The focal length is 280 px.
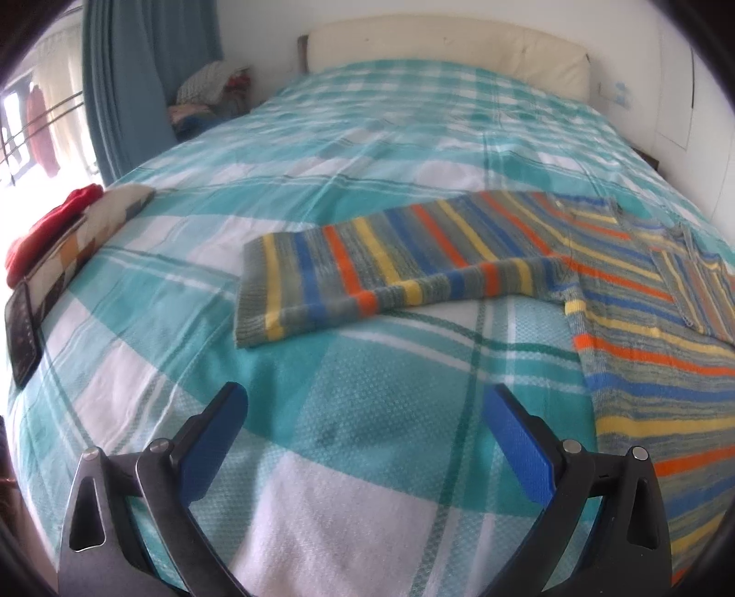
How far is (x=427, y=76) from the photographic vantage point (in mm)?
930

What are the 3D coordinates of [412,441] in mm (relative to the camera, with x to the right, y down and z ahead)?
(21, 59, 112)

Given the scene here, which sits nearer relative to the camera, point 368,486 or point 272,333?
point 368,486

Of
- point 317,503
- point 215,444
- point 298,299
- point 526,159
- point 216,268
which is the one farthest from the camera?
point 526,159

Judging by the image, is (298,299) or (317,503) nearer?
(317,503)

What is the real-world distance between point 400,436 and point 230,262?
17.7 cm

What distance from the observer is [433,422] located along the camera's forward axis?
0.117 m

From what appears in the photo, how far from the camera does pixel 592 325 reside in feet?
0.436

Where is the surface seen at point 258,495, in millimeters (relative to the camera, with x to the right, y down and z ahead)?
(-45, 82, 96)

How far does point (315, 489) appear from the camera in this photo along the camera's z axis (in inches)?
3.87

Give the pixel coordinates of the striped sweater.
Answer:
(619, 294)

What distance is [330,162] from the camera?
1.084ft

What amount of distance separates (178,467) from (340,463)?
2.75 inches

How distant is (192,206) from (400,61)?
52.23 inches

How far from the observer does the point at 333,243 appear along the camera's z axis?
0.207 m

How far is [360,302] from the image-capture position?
6.31 inches

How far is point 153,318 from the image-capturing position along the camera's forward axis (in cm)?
17.1

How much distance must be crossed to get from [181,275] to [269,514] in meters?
0.195
